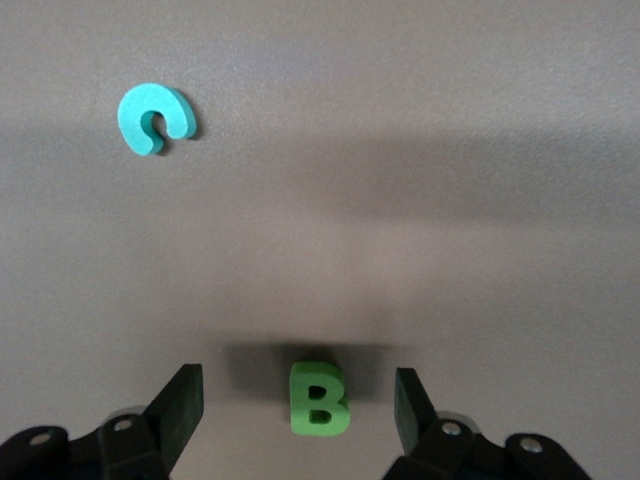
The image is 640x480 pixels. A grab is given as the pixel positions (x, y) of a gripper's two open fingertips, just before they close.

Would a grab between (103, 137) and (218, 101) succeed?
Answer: Yes

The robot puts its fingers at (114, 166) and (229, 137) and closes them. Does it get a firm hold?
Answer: No

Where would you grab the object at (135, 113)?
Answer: [[104, 144], [214, 89]]

